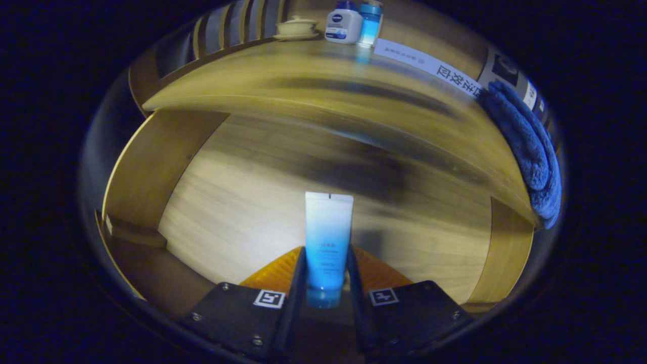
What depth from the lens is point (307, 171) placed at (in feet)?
0.566

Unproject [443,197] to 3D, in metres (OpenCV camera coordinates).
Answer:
(0.143, 0.012, 0.170)

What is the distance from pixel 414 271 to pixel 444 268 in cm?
4.5

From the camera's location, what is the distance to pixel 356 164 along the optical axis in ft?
0.587

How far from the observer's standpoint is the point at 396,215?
0.521ft

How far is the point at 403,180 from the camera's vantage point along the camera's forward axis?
17.4cm

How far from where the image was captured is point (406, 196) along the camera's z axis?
0.548ft

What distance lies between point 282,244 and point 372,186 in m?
0.113

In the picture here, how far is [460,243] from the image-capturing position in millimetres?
150

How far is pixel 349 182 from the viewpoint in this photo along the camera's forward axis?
17.0 cm

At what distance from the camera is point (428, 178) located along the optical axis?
0.583 ft

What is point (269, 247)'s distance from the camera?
0.139 metres

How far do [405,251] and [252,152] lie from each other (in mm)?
210

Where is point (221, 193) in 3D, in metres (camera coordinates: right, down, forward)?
(-0.116, 0.006, 0.154)

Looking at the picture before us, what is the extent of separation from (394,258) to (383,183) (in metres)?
0.092

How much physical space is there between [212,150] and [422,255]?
0.294 metres

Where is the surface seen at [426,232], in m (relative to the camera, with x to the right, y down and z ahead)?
(0.108, 0.055, 0.153)

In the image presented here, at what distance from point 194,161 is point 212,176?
0.055m

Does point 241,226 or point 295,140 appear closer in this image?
point 241,226

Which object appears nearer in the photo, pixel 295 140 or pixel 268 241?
pixel 268 241
